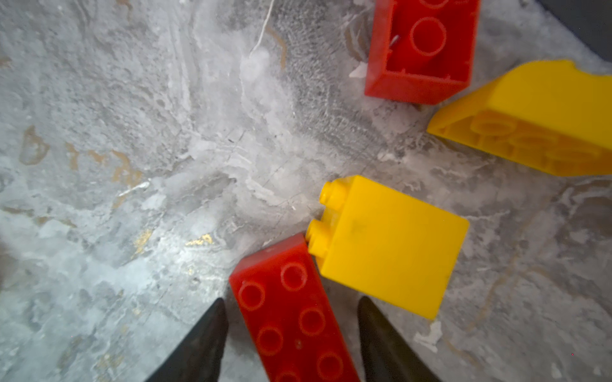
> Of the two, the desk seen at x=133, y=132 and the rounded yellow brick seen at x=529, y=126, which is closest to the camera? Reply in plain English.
Looks like the rounded yellow brick.
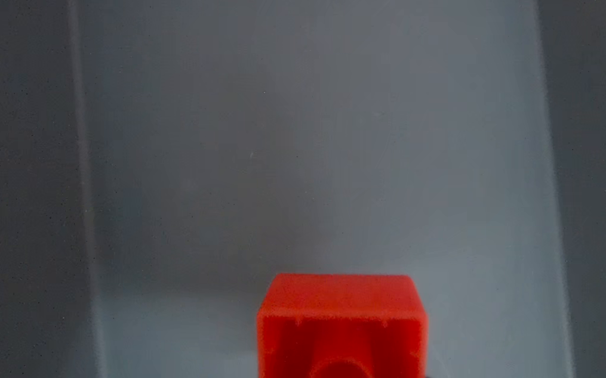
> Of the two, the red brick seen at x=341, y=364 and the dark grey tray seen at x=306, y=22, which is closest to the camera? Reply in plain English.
Looks like the red brick.
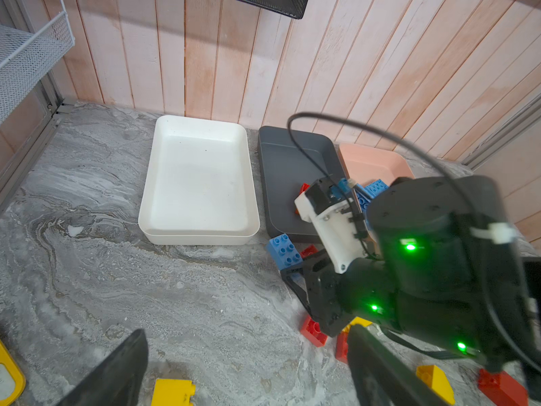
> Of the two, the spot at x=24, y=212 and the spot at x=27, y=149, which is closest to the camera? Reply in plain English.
Looks like the spot at x=24, y=212.
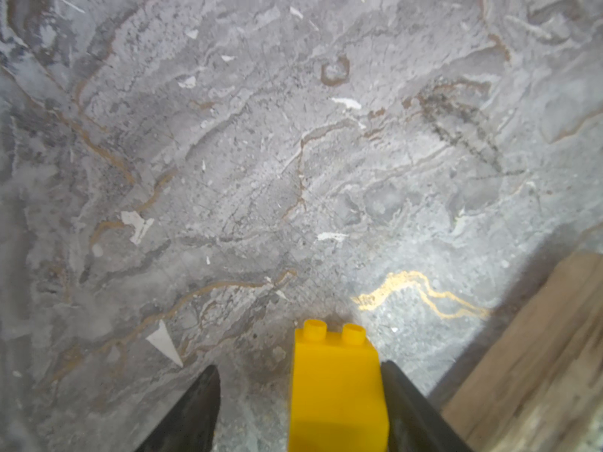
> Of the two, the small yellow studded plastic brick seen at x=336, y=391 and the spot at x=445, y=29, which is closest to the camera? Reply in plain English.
Looks like the small yellow studded plastic brick seen at x=336, y=391.
